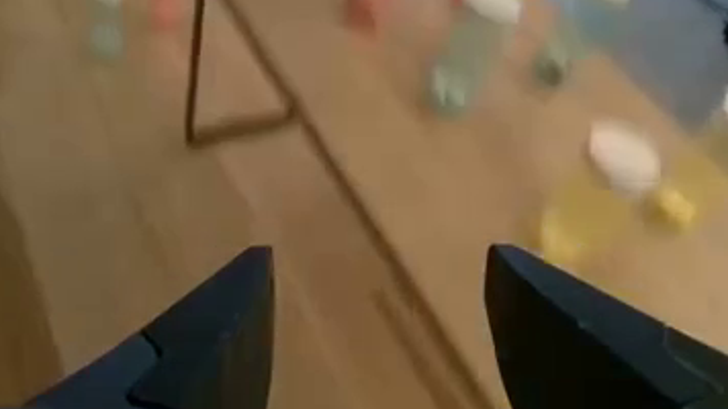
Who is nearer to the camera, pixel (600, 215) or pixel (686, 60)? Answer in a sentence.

I'd say pixel (600, 215).

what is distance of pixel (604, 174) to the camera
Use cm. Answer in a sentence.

Its depth is about 23.1 centimeters.

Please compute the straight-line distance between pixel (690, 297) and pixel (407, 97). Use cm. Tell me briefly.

15.0 centimeters

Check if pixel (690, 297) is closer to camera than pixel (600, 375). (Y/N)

N.

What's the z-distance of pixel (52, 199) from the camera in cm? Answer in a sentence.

That's 40.0 centimeters.

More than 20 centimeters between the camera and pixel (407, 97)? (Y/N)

Y.

